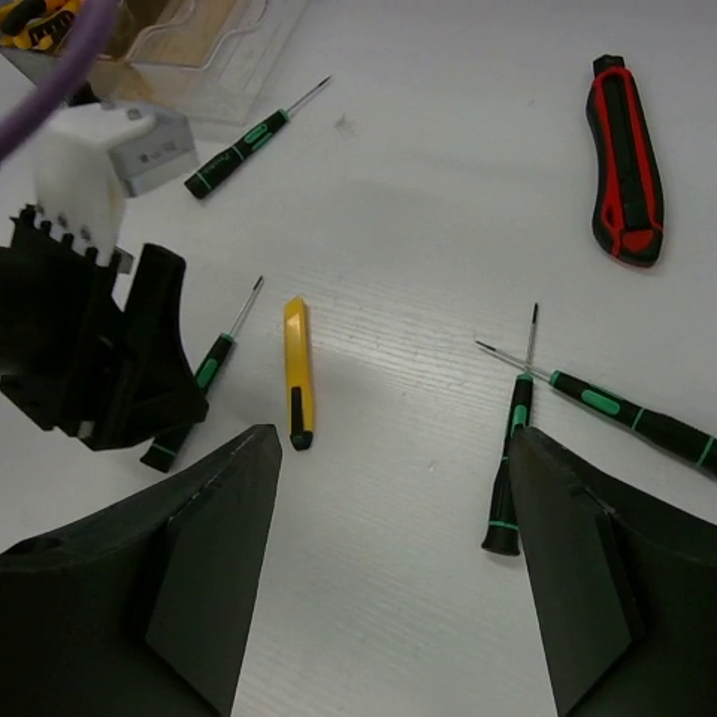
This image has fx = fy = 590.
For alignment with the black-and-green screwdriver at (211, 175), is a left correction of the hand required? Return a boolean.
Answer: true
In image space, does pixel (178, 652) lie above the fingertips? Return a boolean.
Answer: false
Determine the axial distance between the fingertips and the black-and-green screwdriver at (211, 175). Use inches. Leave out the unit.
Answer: 12.4
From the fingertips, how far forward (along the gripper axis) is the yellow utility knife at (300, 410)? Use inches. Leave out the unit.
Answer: 5.0
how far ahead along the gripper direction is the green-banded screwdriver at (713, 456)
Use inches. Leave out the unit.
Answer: 2.7
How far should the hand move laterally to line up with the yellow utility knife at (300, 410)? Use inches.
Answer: 2.2 to the left
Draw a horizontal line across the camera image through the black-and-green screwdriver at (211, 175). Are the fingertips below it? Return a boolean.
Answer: true
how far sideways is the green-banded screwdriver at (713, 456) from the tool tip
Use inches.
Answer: 6.1 to the right
